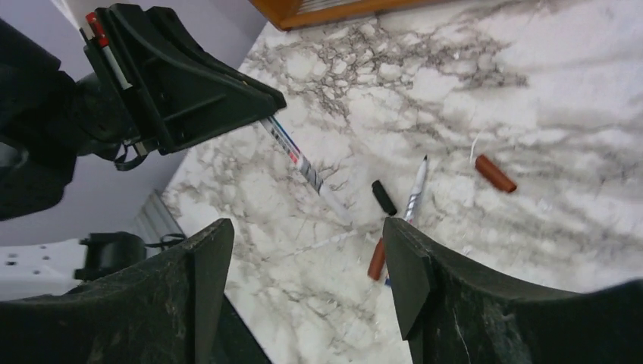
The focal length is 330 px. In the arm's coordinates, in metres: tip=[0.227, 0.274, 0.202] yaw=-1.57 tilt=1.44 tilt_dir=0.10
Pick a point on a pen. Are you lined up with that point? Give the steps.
Pen: pixel (271, 124)
Where the gripper would land if lowered vertically: (446, 294)
Offset right in the image: about -0.054 m
Offset up in the image: about 0.101 m
Image right, in the arm's axes = (cos(yaw), sin(yaw)) = (cos(-1.57), sin(-1.57)) = (0.001, -1.000)
Image up, in the arm's axes = (-sin(yaw), cos(yaw)) = (1.000, 0.001)
Move = offset right * image right + offset up * image up = -0.054 * (0.001, -1.000) + 0.101 * (1.000, 0.001) = (0.101, 0.054) m
New position = tip + move = (0.227, 0.274) + (0.101, 0.054) = (0.328, 0.328) m
Length of the move = sqrt(0.101^2 + 0.054^2) = 0.115 m
Lined up (within 0.02 m)? 0.115 >= 0.02, so no
